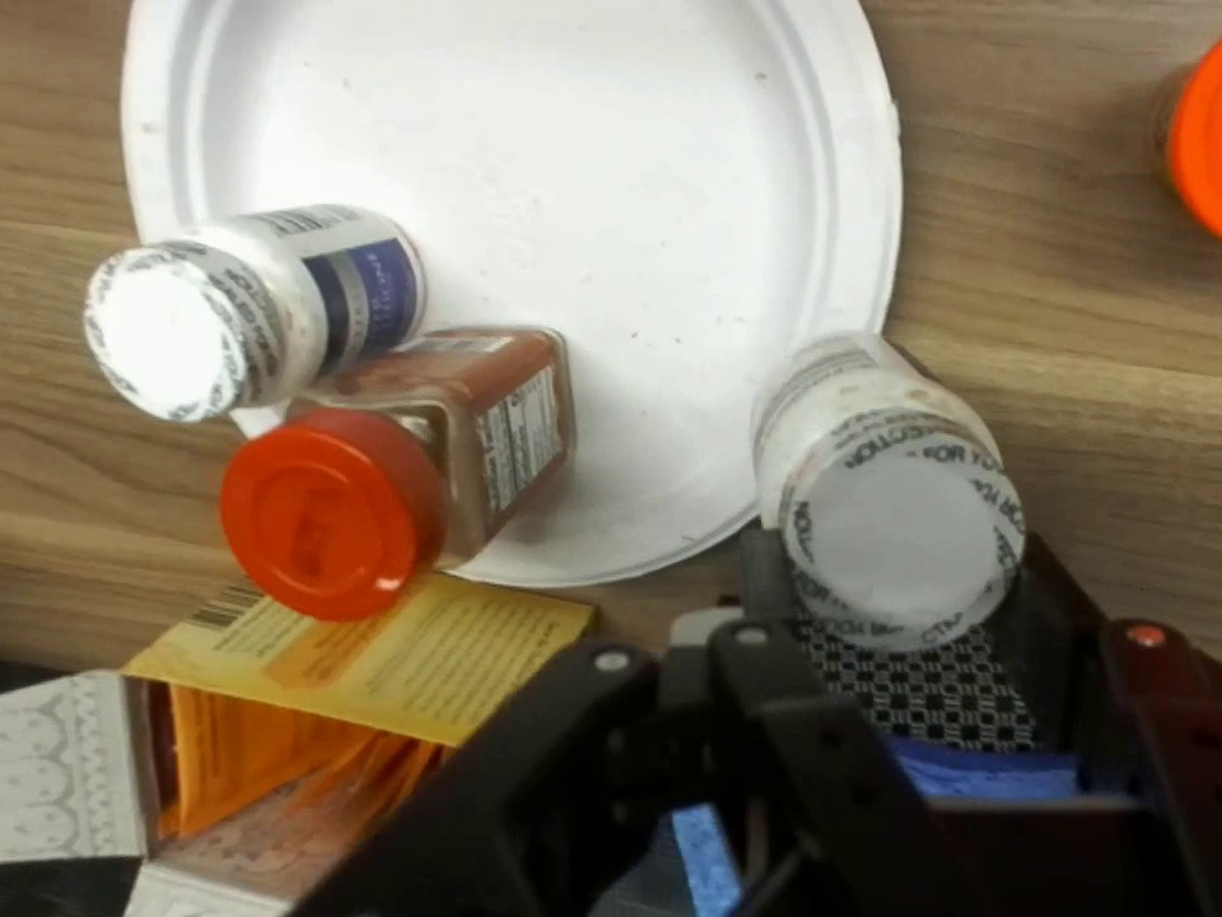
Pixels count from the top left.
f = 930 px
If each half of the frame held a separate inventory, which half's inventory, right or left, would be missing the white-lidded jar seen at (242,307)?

Right

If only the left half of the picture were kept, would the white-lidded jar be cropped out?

No

